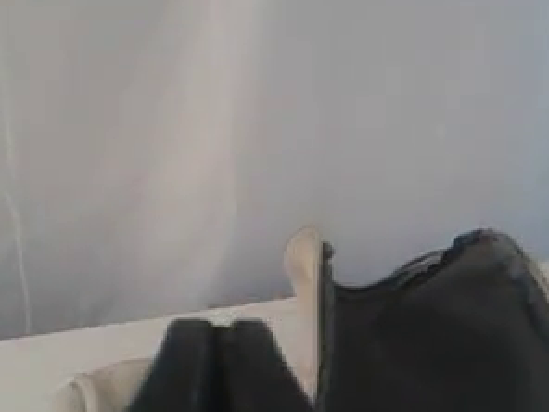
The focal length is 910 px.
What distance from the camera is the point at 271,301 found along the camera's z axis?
935 mm

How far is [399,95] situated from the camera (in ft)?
2.994

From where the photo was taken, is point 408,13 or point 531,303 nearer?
point 531,303

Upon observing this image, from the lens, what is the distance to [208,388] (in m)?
0.098

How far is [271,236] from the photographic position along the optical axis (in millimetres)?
923

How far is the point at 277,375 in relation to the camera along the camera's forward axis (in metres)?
0.101

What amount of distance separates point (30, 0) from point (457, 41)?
42.1 centimetres

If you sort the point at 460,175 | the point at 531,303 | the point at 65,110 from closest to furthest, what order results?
1. the point at 531,303
2. the point at 65,110
3. the point at 460,175

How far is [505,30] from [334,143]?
20.7 centimetres

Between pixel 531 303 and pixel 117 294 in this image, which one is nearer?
pixel 531 303

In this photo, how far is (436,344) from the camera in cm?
60.9

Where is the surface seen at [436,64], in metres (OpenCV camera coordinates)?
(0.161, -0.141, 0.914)

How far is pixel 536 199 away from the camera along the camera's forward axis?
103.2 centimetres

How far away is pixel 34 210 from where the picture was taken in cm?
82.3

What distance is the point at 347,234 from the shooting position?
0.956 metres

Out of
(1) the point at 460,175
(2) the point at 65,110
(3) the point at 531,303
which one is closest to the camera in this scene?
(3) the point at 531,303

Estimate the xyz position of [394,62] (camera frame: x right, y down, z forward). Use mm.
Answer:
(117, -141, 895)

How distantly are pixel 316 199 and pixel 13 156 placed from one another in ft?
0.999

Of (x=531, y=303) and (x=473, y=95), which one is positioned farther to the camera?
(x=473, y=95)

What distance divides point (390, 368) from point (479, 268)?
89 millimetres

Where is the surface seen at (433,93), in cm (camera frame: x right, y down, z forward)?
(15.9, -11.3, 92.7)

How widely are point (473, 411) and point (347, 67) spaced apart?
1.309ft

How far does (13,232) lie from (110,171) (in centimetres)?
10.4
